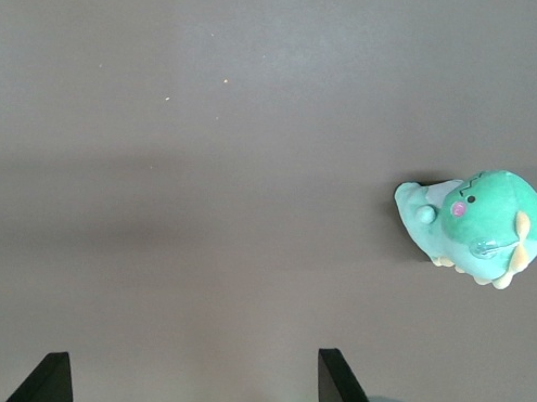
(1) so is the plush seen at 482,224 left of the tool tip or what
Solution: No
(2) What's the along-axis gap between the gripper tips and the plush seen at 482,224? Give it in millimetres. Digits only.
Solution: 283
